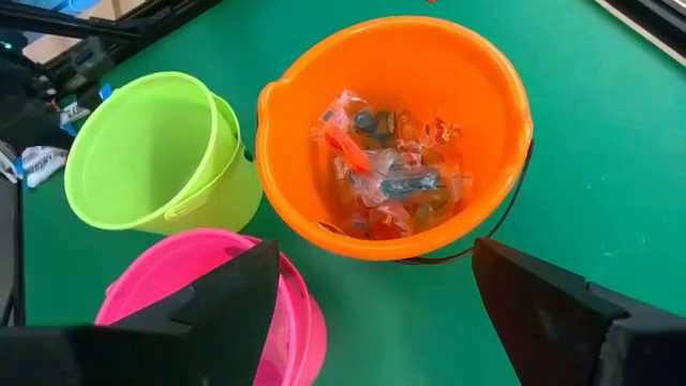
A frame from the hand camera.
Which way should I slide the picture under the crop box to centre the pink bucket at (167, 267), left or right?
right
Scanning this image left to right, as in English, would you reach the pink bucket at (167, 267) before or after the centre?
before
